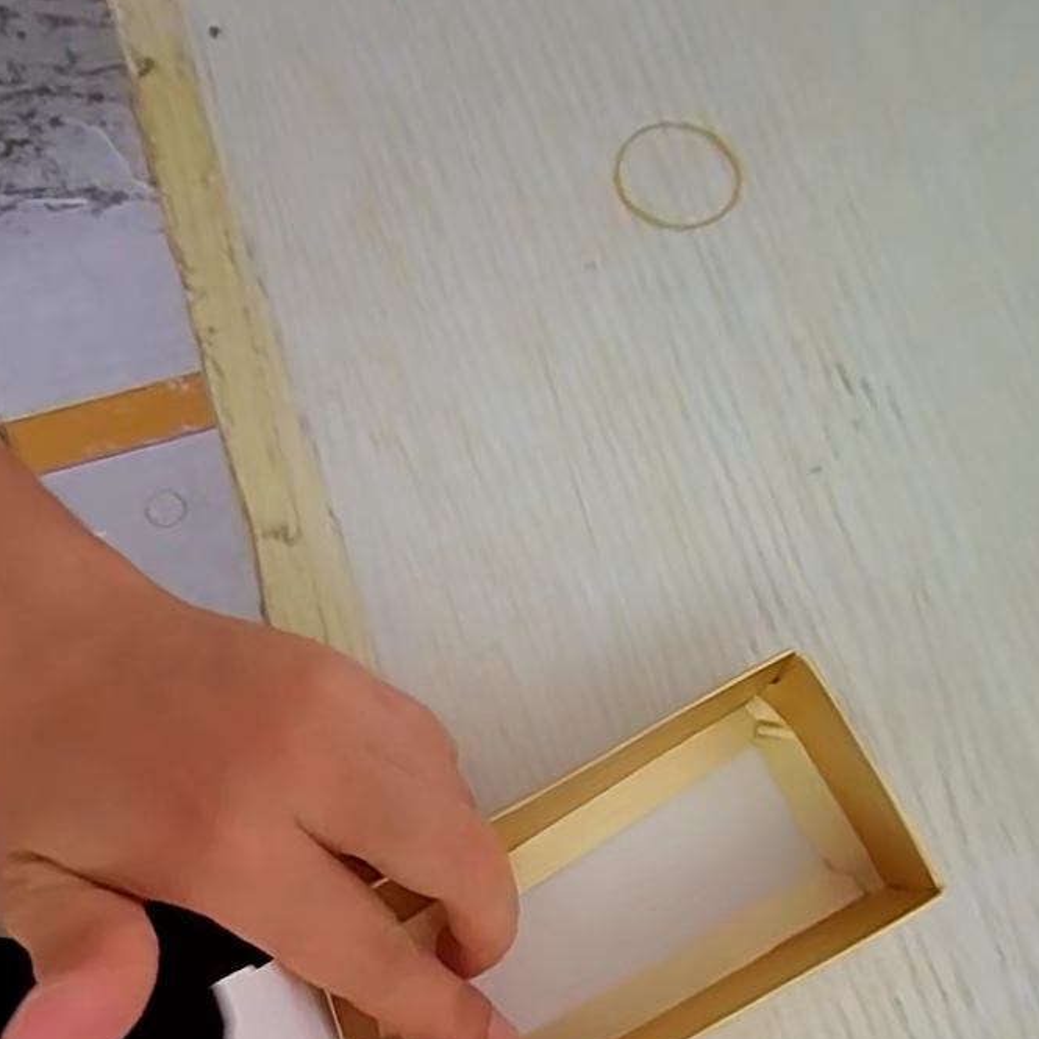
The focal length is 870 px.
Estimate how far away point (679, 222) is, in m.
0.24
